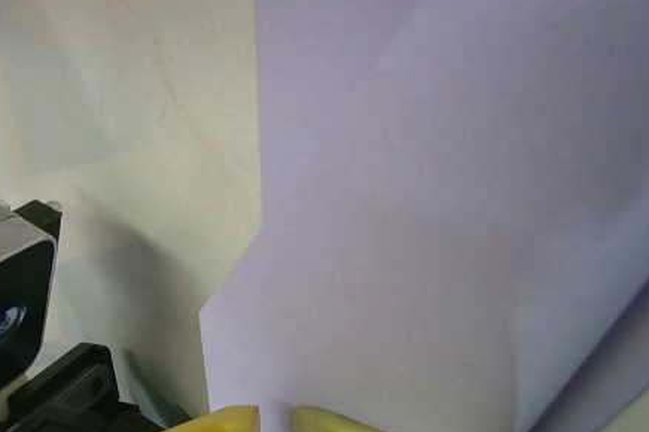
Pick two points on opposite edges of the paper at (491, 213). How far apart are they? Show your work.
Physical size ≈ 4.6 cm
Opposite edges: (338, 91), (618, 315)
Apparent size = √((618 − 338)² + (315 − 91)²) = 359 px
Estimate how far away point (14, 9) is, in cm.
19.4
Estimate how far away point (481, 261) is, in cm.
7.1
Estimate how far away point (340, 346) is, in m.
0.090
